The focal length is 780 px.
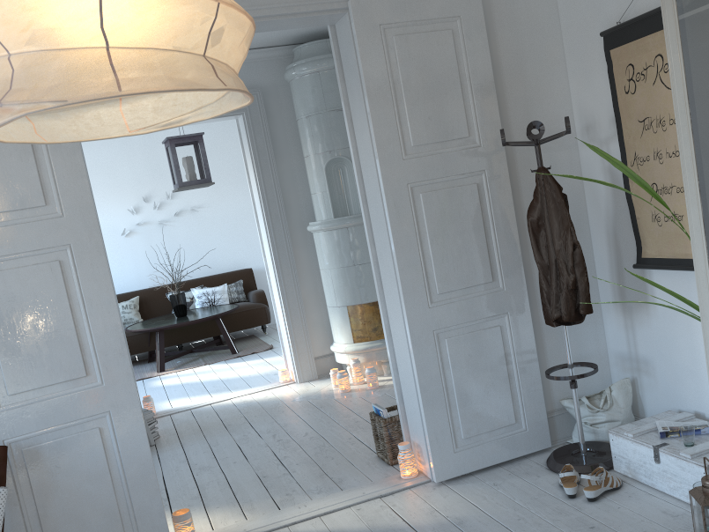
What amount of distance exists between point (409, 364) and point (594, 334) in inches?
42.2

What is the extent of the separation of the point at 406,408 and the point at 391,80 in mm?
1648

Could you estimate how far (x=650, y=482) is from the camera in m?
3.32

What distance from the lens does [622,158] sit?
12.2 ft

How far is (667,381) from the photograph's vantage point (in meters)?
3.74

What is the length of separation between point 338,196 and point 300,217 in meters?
0.51

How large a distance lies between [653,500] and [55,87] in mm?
3091

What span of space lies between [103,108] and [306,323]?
5698mm

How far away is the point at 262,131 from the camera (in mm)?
6591

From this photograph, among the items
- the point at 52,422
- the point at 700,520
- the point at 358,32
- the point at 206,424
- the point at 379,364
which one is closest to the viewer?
the point at 700,520

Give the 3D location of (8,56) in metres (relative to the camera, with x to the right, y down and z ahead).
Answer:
(-0.35, -0.21, 0.81)

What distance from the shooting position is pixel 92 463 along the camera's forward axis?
3295 millimetres

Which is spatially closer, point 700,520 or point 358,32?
point 700,520

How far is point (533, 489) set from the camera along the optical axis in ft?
11.7

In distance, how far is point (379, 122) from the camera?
3.67 metres

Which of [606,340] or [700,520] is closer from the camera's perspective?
[700,520]

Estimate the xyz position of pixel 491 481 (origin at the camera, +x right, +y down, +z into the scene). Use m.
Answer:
(0.67, 1.05, 3.74)

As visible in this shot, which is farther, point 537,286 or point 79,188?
point 537,286

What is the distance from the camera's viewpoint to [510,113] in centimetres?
396

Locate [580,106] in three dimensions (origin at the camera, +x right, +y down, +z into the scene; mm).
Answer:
(1160, -818, 3997)

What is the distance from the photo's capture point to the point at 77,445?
10.7ft

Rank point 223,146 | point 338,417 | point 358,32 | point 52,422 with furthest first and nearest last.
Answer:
point 223,146
point 338,417
point 358,32
point 52,422

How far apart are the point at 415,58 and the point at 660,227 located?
4.54ft
